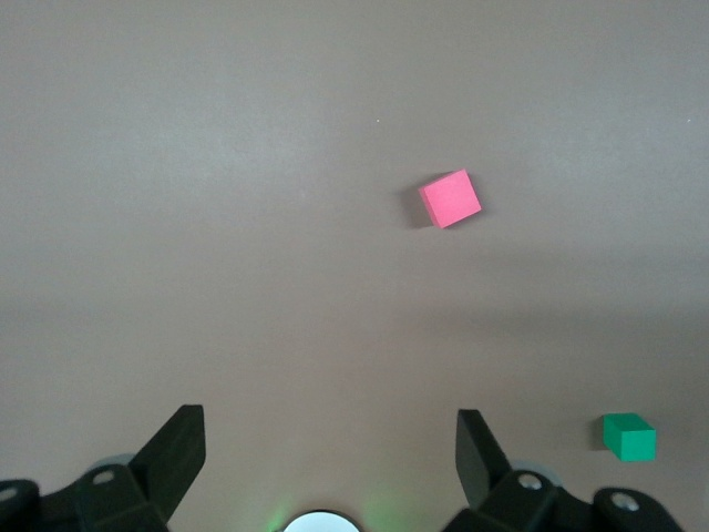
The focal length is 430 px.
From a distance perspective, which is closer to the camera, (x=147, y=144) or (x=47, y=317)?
(x=147, y=144)

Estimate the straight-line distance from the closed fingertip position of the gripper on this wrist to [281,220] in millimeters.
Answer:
504

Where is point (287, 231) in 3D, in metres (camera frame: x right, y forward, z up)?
(-0.105, 0.641, 0.059)

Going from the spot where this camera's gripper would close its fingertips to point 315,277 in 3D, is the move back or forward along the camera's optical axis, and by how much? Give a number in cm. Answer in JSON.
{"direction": "forward", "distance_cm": 48.8}

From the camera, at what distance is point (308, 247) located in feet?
2.11

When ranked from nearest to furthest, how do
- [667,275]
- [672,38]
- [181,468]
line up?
[181,468] → [672,38] → [667,275]

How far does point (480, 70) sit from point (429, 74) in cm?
7.1

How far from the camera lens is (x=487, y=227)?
24.82 inches

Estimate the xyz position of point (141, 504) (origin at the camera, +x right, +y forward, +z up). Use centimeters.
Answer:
(-4.5, 8.9, -4.9)

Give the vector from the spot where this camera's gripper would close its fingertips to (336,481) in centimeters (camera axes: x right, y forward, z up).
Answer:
(-2.6, 54.7, -28.9)

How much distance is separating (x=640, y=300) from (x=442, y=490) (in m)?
0.43

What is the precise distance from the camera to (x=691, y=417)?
0.67m

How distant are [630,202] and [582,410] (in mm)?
329

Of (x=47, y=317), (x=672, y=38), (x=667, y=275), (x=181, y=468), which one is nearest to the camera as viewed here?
(x=181, y=468)

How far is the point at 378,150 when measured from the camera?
0.62 meters

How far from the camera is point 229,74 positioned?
604mm

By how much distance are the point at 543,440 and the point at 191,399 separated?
0.57 metres

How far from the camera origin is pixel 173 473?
126 millimetres

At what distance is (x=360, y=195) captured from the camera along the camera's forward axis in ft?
2.06

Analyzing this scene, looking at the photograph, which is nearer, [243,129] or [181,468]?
[181,468]

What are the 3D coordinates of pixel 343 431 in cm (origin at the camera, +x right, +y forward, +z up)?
(-2.3, 69.5, -26.1)

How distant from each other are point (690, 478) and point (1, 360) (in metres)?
1.13

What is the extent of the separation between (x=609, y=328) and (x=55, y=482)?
37.23 inches

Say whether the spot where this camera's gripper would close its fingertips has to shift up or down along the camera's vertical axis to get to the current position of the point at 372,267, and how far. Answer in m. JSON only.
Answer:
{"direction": "up", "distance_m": 0.067}

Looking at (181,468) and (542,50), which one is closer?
(181,468)

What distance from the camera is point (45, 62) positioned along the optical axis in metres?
0.61

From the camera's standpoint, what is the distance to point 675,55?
0.58 meters
